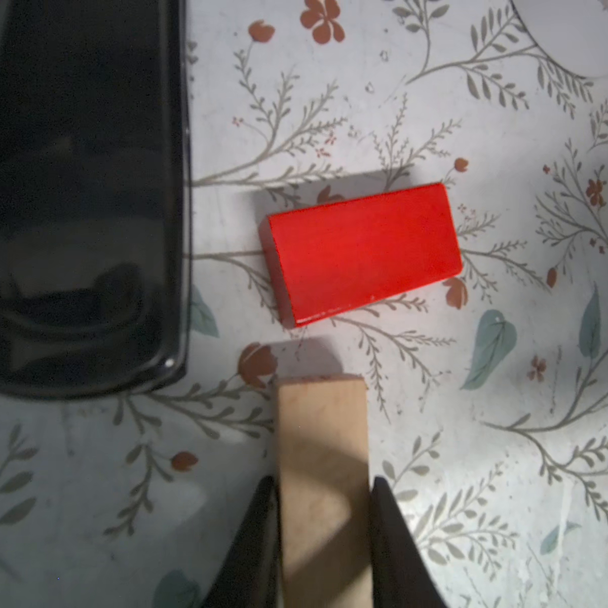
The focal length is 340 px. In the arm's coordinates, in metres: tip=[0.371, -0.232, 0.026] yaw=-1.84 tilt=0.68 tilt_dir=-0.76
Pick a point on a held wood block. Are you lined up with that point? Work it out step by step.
Held wood block: at (321, 448)
Where the gripper would land if lowered straight down: (323, 496)
Offset right in the image ≈ -0.005 m
Offset up in the image ≈ 0.015 m
Image right, in the arm's axes = (cos(yaw), sin(yaw)) = (cos(-1.84), sin(-1.84)) = (-0.266, -0.964)
Image up, in the arm's axes = (-sin(yaw), cos(yaw)) = (0.964, -0.266)
Move = offset right · image right + offset up · image up = -0.005 · (-0.266, -0.964) + 0.015 · (0.964, -0.266) = (0.016, 0.001) m
Goal = tip + move = (0.371, -0.232) + (0.016, 0.001) = (0.387, -0.231) m
Distance to move = √(0.016² + 0.001²) = 0.016 m
Lined up (within 0.02 m)? 0.016 < 0.02, so yes
